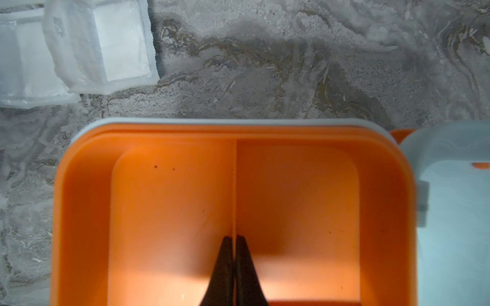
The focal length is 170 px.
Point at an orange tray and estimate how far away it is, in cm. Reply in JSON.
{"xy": [159, 188], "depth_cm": 10.8}
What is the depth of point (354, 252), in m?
0.111
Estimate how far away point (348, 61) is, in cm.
19.8
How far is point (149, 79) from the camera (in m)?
0.197
